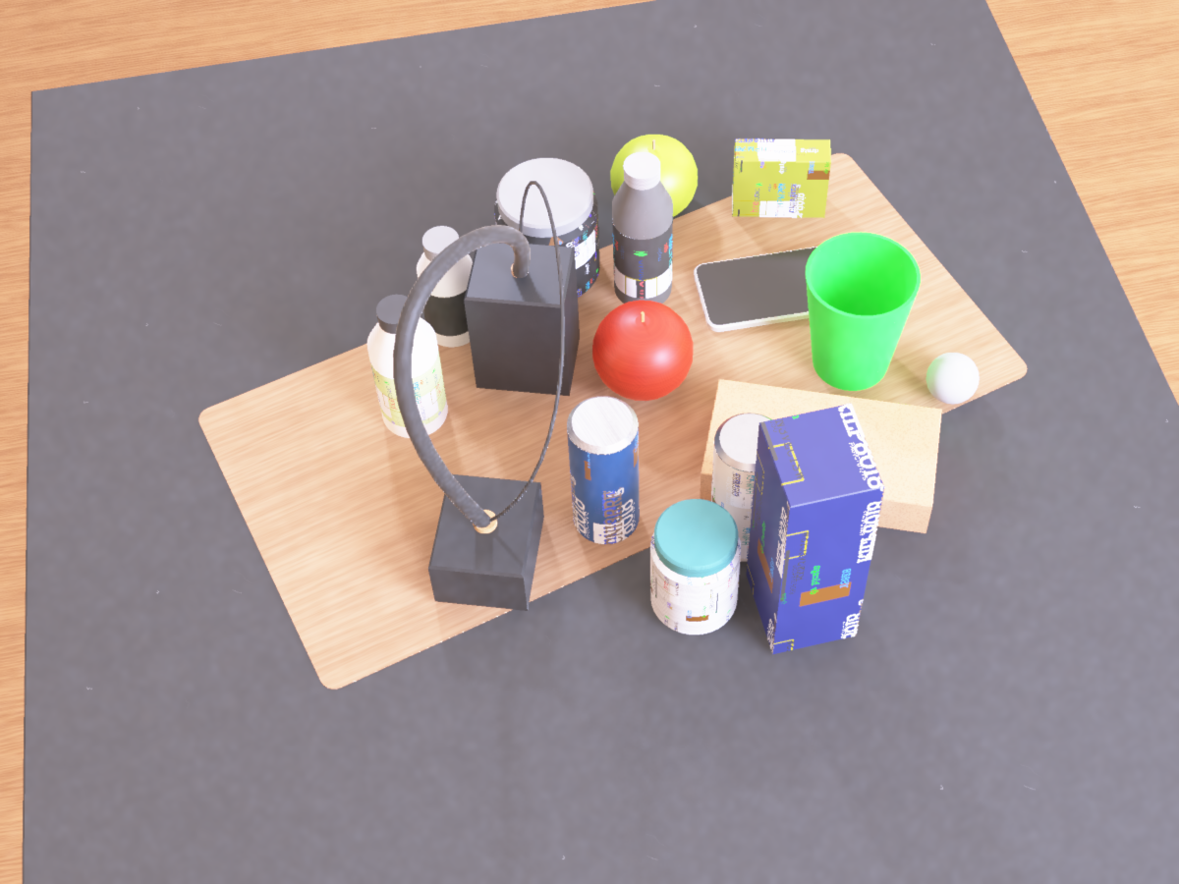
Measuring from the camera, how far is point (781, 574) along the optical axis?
1212mm

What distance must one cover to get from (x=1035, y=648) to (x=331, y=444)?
0.59 m

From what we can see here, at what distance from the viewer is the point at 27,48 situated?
121.26 inches

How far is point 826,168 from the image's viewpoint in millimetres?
1510

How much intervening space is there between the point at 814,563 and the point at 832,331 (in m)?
0.25

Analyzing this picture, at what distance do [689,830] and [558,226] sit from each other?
510mm

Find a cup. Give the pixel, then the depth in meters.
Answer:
[858,289], 1.443 meters

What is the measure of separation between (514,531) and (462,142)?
0.48m

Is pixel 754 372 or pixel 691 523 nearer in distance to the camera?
pixel 691 523

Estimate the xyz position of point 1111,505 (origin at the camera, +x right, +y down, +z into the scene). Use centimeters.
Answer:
(41.8, 5.1, 137.5)

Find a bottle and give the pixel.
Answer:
(643,233)

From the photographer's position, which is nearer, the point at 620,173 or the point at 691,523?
the point at 691,523

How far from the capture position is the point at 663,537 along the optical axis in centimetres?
125.4

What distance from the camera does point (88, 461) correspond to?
1.43 meters

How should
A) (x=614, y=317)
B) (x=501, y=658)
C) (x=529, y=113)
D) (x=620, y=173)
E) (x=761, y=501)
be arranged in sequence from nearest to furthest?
1. (x=761, y=501)
2. (x=501, y=658)
3. (x=614, y=317)
4. (x=620, y=173)
5. (x=529, y=113)

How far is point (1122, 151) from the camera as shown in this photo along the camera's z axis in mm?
2849

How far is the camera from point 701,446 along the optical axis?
1.42m

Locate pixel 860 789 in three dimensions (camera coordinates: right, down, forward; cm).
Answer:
(19.6, 25.1, 124.2)

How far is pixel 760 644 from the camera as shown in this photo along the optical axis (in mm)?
1312
